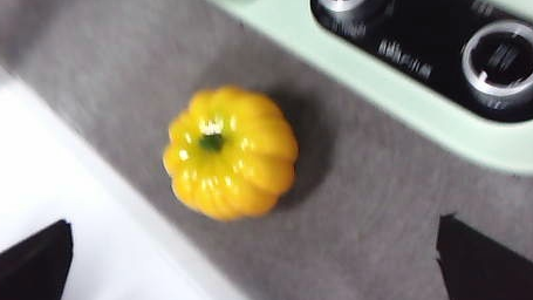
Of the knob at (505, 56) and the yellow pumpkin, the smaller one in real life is the knob.
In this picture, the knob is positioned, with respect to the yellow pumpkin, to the right.
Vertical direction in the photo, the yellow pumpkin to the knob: up.
